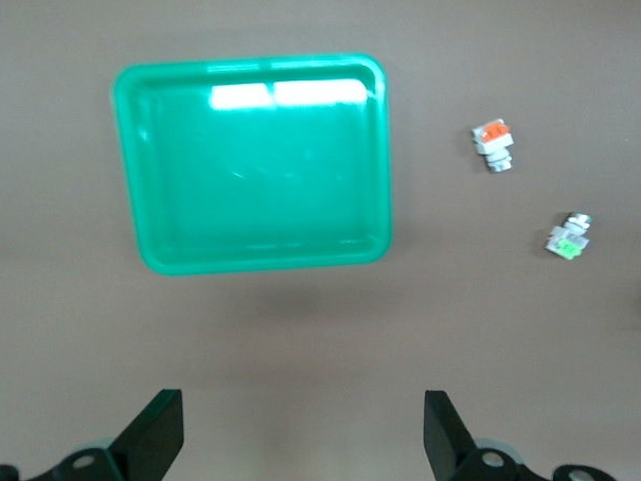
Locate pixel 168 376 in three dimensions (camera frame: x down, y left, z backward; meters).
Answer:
(0.204, 0.227, -0.616)

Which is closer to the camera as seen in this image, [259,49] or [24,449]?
[259,49]

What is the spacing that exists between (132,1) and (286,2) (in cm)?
18.6

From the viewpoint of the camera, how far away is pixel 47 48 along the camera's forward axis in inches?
20.25

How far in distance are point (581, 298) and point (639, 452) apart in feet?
1.00

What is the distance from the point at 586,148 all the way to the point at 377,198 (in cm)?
29.6

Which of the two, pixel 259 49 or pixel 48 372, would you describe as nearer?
pixel 259 49

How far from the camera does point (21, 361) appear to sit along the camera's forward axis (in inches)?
23.96

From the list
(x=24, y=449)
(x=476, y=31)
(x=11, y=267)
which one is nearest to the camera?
(x=476, y=31)

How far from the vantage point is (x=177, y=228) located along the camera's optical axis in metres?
0.57

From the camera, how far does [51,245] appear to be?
57.0cm

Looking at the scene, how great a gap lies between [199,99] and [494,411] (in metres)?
0.63

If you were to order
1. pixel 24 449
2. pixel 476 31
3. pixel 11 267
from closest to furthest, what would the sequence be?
pixel 476 31 → pixel 11 267 → pixel 24 449

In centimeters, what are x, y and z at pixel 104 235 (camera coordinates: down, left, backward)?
(-0.6, 29.6, -56.8)

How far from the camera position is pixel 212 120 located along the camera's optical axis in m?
0.54

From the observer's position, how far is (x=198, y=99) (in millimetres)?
529

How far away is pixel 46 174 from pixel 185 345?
0.30 meters

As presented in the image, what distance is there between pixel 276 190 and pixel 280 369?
267mm

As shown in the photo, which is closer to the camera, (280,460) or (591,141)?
(591,141)

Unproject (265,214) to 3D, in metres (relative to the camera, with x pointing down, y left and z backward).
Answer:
(-0.035, 0.075, -0.563)

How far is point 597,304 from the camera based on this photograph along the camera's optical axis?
0.60 metres

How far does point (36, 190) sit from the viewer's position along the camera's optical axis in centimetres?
55.3

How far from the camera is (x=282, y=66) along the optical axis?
0.50m
